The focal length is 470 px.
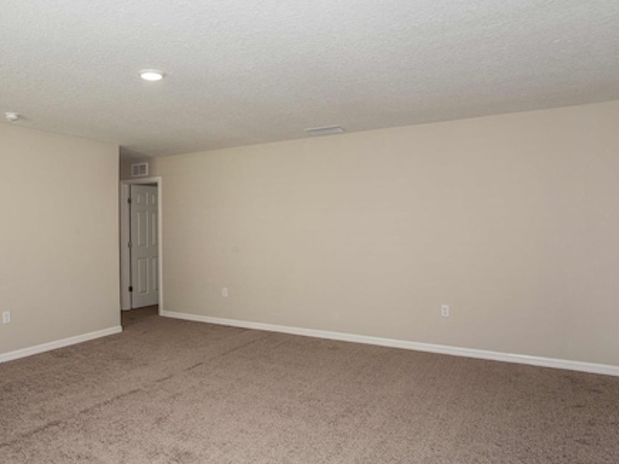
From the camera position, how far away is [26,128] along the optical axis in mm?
4608

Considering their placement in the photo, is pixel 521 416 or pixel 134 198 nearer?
pixel 521 416

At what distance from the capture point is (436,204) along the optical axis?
5.09 metres

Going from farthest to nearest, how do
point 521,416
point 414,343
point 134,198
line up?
1. point 134,198
2. point 414,343
3. point 521,416

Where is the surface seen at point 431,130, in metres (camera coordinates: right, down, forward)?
(1.25, -1.06, 5.09)

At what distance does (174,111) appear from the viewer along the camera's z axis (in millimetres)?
4202

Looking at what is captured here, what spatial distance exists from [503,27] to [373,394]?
2.67m

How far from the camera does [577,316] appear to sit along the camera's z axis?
4.55 meters

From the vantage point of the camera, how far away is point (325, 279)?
5675mm

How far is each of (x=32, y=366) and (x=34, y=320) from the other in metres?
0.65

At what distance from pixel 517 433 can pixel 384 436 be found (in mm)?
836

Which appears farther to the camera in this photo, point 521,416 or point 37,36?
point 521,416

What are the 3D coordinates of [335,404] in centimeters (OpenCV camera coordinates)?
(18, 128, 355)

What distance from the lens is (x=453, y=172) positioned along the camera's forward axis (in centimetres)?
501

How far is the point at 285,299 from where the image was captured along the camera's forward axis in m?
5.93

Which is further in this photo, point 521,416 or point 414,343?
point 414,343

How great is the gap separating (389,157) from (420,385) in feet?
7.99

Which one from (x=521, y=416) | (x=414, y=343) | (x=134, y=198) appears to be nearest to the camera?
(x=521, y=416)

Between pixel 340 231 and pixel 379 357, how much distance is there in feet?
4.93

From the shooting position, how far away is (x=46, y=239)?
15.9ft

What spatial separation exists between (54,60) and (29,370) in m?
2.88

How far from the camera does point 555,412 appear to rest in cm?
354

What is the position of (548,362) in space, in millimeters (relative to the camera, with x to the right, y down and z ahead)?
(2163, 1193, 4643)
